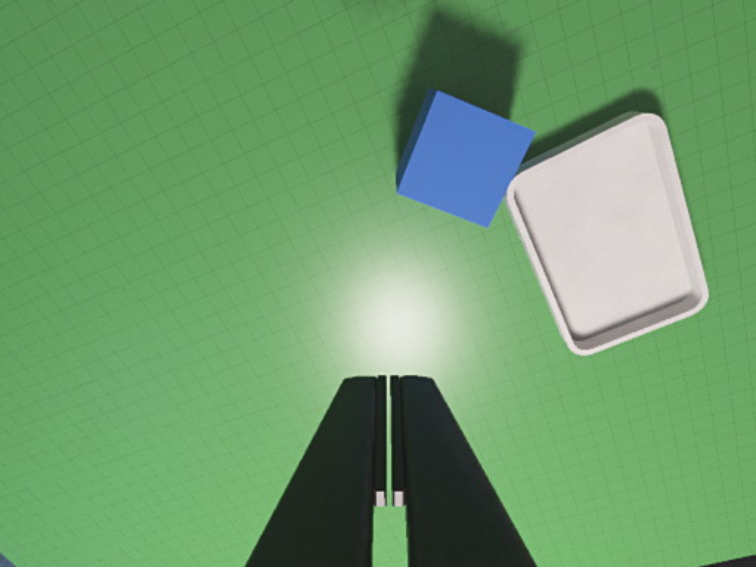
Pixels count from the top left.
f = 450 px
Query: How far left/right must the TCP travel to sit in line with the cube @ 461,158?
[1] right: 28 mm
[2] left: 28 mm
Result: 1
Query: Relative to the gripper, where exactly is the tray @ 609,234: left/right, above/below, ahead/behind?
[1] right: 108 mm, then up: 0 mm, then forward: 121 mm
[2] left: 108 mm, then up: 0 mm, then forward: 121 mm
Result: 1
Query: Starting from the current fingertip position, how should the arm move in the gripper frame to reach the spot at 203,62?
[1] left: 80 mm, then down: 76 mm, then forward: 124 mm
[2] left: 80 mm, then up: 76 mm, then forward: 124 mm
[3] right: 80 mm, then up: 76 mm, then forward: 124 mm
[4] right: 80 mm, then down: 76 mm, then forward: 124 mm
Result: 2
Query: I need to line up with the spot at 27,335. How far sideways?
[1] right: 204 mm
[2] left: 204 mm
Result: 2
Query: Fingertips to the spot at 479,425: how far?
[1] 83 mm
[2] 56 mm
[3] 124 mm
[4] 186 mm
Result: 4
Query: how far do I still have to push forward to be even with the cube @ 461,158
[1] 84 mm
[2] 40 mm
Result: 1
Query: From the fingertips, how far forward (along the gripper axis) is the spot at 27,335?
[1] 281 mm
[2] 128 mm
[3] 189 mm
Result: 2
